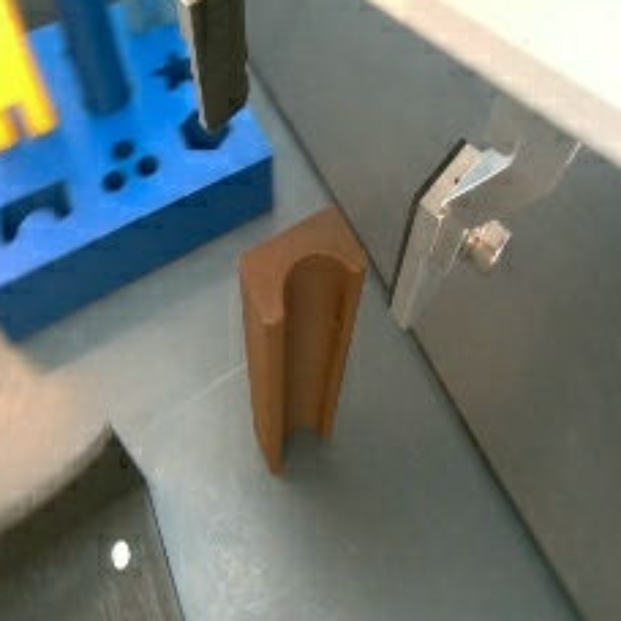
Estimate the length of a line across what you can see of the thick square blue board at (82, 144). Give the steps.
Physical size ≈ 22.0 cm
Endpoints: (30, 43), (148, 271)
Apparent size = sqrt((148 - 30)^2 + (271 - 43)^2) = 257 px
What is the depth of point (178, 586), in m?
0.254
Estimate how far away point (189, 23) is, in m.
0.132
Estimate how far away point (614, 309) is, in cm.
24.3
